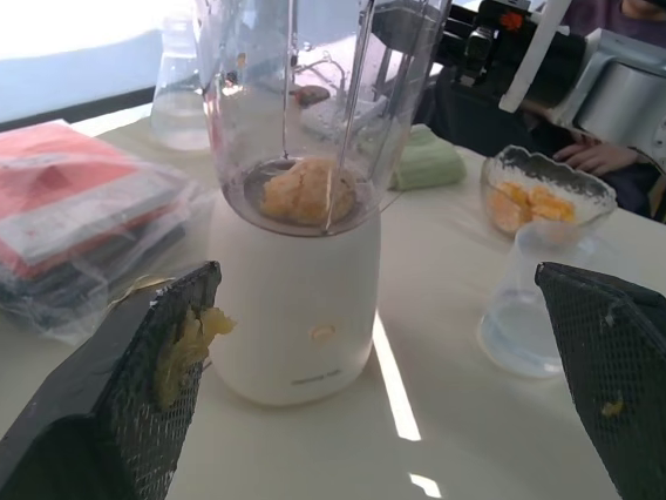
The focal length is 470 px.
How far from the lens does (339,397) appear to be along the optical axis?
1.195ft

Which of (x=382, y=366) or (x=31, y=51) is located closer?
(x=382, y=366)

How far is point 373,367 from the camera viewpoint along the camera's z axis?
0.390m

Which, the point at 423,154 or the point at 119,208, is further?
the point at 423,154

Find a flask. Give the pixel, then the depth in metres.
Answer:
(178, 100), 0.601 metres

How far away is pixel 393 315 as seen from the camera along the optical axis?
0.437 metres

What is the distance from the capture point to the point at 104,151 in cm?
49.2

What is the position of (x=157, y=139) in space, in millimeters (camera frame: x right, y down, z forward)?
(-235, -149, 617)

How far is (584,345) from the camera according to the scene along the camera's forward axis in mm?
84

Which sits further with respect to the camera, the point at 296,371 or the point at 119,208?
the point at 119,208

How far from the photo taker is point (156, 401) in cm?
7.1

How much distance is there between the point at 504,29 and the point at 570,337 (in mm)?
246

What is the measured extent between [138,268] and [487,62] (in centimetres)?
32.6

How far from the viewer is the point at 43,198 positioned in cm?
40.7

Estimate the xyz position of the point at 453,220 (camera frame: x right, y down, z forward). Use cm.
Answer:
(14.9, -3.7, 57.4)

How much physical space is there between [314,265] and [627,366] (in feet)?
0.733

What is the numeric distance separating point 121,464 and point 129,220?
0.385 meters

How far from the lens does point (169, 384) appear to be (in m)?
0.075
